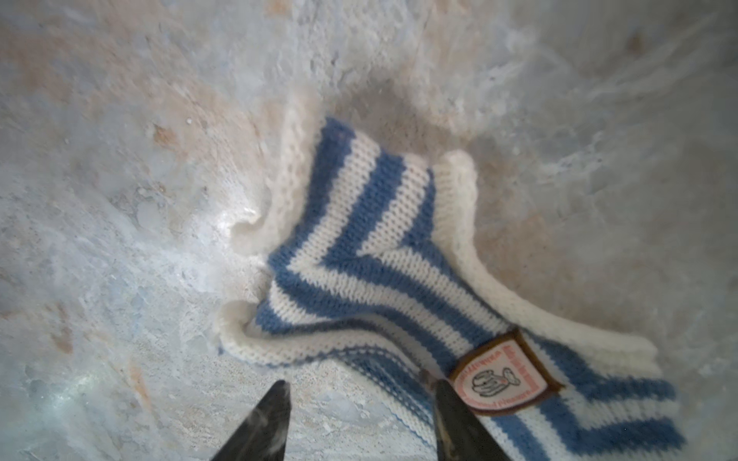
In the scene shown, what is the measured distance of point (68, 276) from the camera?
4.74 inches

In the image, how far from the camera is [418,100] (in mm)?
84

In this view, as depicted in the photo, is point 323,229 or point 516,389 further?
point 516,389

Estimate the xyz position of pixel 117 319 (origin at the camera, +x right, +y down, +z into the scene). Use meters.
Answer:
(-0.116, 0.032, 0.126)

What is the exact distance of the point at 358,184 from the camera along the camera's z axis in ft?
0.234

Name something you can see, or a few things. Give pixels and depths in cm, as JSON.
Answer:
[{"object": "blue-and-white striped knit shirt", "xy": [379, 247], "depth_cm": 7.9}]

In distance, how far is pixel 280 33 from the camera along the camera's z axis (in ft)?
0.269

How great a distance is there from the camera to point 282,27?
0.081 metres

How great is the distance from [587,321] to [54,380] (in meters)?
0.269

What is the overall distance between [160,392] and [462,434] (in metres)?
0.153

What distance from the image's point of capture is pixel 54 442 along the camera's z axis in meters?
0.163

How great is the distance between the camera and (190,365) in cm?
13.0

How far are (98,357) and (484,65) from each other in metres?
0.211

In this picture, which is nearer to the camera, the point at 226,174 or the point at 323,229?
the point at 323,229

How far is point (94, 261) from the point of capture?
0.116 m

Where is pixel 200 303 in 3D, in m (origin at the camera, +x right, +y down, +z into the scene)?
(-0.070, 0.023, 0.118)

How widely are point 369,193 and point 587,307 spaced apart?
0.322 ft
